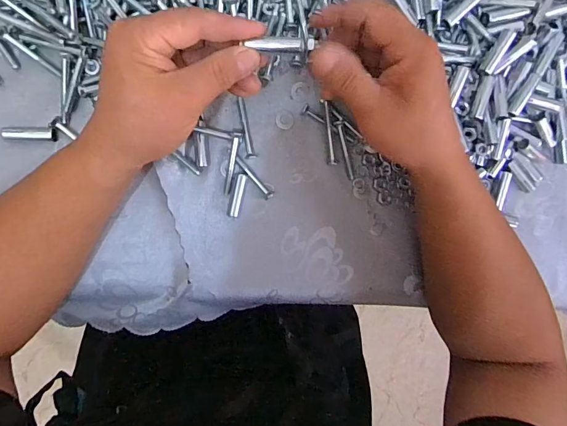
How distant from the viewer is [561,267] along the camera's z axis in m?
0.413

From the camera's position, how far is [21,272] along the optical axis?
27.7cm

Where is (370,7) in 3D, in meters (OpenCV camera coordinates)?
(0.057, -0.134, 0.262)

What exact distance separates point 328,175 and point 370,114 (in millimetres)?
104

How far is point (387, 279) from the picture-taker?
0.390m

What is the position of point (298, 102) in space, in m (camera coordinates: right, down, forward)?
(0.014, -0.099, 0.361)

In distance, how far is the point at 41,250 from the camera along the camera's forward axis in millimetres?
279

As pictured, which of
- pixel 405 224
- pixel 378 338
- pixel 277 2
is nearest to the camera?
pixel 277 2

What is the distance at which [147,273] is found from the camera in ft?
1.177

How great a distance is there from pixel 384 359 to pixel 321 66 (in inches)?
45.71

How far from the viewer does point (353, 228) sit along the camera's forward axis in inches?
14.91

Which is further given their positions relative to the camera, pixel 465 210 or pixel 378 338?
pixel 378 338

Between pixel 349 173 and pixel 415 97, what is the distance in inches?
4.52

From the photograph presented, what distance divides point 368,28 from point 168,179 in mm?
200

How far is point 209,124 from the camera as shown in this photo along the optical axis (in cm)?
35.1

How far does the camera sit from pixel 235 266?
1.210 feet

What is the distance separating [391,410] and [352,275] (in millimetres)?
1042

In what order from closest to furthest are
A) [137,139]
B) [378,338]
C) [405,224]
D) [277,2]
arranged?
[137,139] < [277,2] < [405,224] < [378,338]

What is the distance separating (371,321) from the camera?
124.6cm

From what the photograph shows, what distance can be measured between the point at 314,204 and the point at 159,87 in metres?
0.178

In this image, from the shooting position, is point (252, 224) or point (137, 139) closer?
point (137, 139)

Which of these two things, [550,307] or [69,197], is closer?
[69,197]

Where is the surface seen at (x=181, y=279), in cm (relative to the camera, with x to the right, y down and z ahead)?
(-9.2, 6.0, 35.8)
